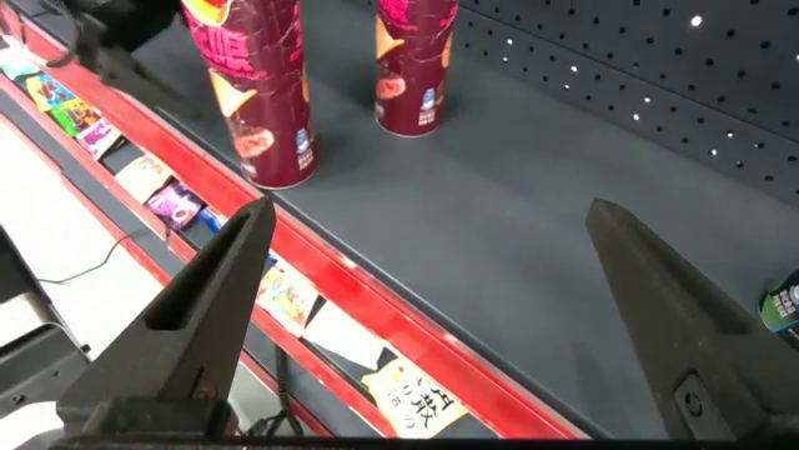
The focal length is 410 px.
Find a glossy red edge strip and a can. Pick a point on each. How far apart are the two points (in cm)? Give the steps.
Glossy red edge strip: at (503, 405), depth ≈ 25.8 cm
Can: at (415, 26), depth ≈ 29.9 cm
Difference in the image plane ≈ 26.5 cm
Depth difference = 29.9 − 25.8 = 4.1 cm
Straight-line distance = √(difference in the image plane² + depth difference²) = √(26.5² + 4.1²) = 26.8 cm
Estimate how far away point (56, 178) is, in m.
1.466
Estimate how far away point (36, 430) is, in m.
0.383
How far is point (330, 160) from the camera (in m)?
0.363
